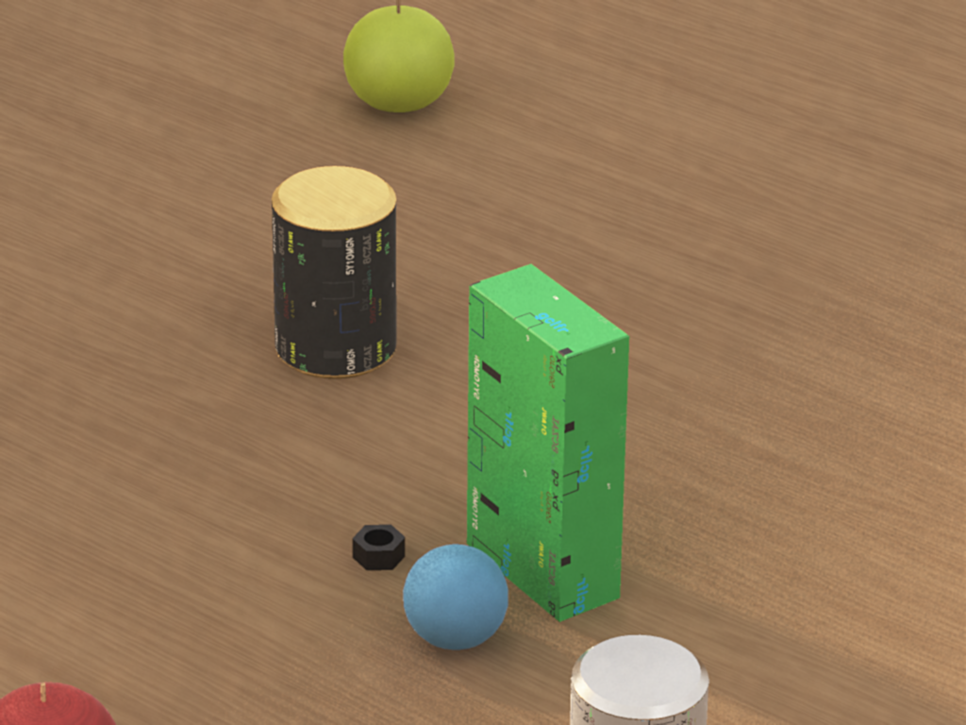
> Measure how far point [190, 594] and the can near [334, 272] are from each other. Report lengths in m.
Around 0.25 m
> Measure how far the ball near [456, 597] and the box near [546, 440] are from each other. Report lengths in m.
Around 0.10 m
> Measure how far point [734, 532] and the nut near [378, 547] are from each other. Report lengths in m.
Around 0.20 m
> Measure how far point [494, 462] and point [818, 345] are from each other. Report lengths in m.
Around 0.32 m
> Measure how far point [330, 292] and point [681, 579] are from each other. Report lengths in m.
Around 0.29 m
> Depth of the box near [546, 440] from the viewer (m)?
Around 1.97 m
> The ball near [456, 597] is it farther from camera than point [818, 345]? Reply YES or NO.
NO
